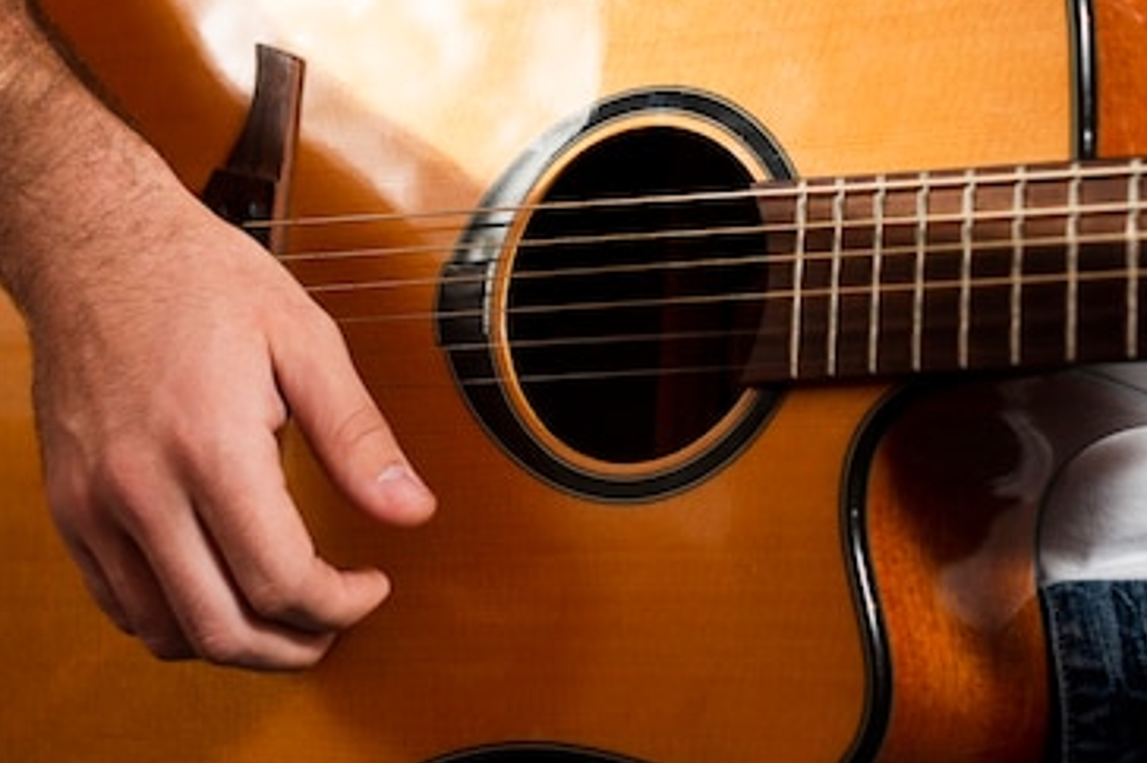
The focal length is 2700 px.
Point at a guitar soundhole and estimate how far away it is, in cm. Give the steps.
Position in the image: (619, 297)
Edges: (565, 487), (675, 93)
Apparent size = sqrt((675 - 565)^2 + (487 - 93)^2) = 409 px
Real size: about 13.6 cm
Depth = focal length * real size / apparent size = 2700 * 13.6 / 409 = 89.8 cm
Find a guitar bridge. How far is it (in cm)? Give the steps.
Position in the image: (263, 149)
Edges: (244, 228), (285, 52)
Apparent size = sqrt((285 - 244)^2 + (228 - 52)^2) = 181 px
Real size: about 6.5 cm
Depth = focal length * real size / apparent size = 2700 * 6.5 / 181 = 97.0 cm
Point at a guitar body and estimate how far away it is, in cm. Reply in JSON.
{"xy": [543, 493], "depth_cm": 87.7}
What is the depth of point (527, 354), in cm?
89.7
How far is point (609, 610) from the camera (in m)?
0.859
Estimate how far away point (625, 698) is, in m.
0.857
